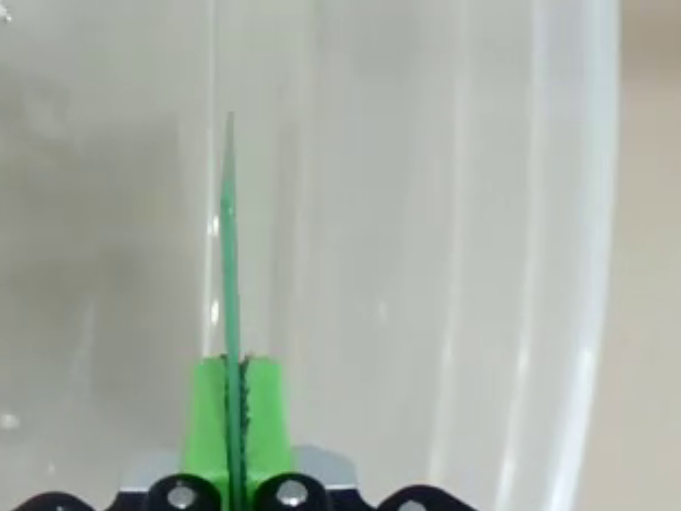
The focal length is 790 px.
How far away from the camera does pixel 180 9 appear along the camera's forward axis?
20.2cm

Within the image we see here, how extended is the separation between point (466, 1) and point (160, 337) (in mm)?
141

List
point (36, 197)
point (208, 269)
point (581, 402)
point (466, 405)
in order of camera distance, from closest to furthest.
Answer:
1. point (36, 197)
2. point (208, 269)
3. point (466, 405)
4. point (581, 402)

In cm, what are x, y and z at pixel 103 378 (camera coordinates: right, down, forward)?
(-6.5, 3.6, 21.3)

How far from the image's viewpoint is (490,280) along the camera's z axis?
0.882 ft

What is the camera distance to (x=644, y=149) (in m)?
0.293

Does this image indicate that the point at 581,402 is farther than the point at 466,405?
Yes

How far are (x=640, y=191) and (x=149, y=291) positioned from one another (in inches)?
7.60

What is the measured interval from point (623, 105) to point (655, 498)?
0.188 metres

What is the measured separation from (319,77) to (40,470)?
0.459ft

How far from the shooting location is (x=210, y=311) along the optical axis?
0.731ft

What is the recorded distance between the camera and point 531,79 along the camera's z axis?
261 mm

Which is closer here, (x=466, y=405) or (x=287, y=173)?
(x=287, y=173)

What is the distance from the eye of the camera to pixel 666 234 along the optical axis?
0.309 meters

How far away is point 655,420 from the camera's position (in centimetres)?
33.1

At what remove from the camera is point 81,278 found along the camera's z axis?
20.5 centimetres

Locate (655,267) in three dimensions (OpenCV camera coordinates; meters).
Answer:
(0.130, 0.007, 0.309)
